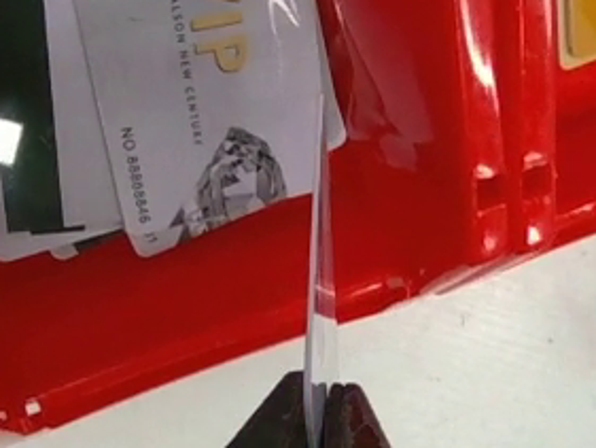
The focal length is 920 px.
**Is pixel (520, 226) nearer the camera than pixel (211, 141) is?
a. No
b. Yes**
b. Yes

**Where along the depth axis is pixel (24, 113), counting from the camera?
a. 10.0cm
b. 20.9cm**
b. 20.9cm

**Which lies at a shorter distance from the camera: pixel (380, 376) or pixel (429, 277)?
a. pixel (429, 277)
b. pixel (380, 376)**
a. pixel (429, 277)

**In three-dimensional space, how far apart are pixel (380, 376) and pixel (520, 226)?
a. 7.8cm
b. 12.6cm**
b. 12.6cm

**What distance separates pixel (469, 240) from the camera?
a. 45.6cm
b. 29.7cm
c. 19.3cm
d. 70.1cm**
c. 19.3cm

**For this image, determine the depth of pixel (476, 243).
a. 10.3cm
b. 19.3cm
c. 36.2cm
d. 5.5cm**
b. 19.3cm

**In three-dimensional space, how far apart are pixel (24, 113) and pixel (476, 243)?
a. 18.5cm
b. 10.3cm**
b. 10.3cm

